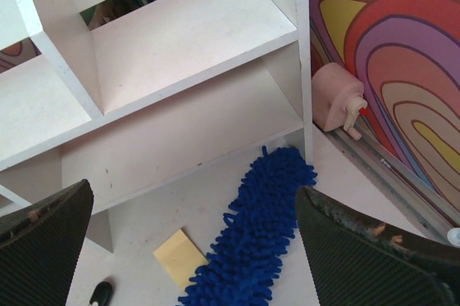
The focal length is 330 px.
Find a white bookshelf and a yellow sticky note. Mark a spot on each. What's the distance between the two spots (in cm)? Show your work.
White bookshelf: pixel (129, 105), depth ≈ 28.5 cm
Yellow sticky note: pixel (178, 255), depth ≈ 45.1 cm
Gap in the image plane ≈ 18.8 cm
Depth gap = 45.1 - 28.5 = 16.6 cm
Distance = sqrt(gap in the image plane^2 + depth gap^2) = sqrt(18.8^2 + 16.6^2) = 25.1 cm
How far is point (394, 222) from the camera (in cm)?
39.7
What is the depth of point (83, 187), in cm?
13.8
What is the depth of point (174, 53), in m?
0.302
